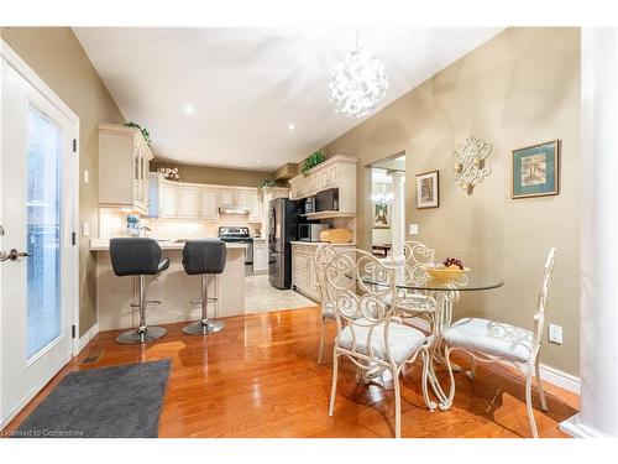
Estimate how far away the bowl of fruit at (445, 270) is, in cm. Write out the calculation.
Edges: (429, 277), (463, 263)
True size ≈ 24.5 cm
Size in the image = √((463 - 429)² + (277 - 263)²) = 37 px
Focal length ≈ 260 px
Depth = focal length × true size / size in the image = 260 × 24.5 / 37 = 172.2 cm
